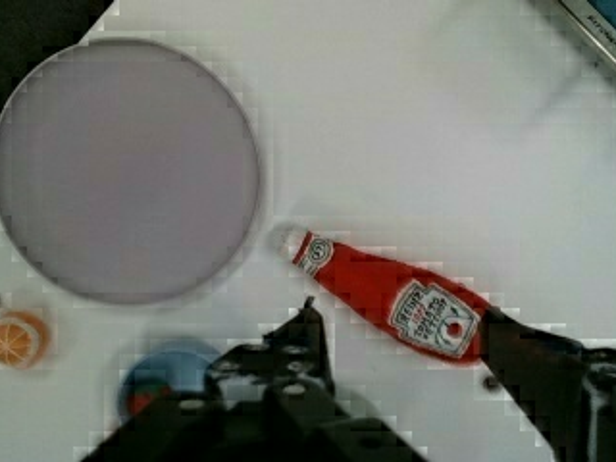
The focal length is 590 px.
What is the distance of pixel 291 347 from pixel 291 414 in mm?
31

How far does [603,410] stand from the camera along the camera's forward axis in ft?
0.40

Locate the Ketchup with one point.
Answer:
[384, 293]

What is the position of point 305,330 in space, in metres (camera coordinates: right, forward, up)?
(-0.001, 0.143, -0.024)

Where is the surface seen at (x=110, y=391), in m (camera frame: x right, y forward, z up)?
(-0.185, 0.555, -0.151)

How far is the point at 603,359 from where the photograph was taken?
0.426 ft

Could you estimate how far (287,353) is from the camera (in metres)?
0.14

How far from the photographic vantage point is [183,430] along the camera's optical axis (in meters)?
0.10

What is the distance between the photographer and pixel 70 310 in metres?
0.55

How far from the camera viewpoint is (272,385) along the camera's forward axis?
0.11 metres

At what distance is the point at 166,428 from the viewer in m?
0.10

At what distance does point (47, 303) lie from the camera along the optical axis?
55.0 cm

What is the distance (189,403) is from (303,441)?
25 mm
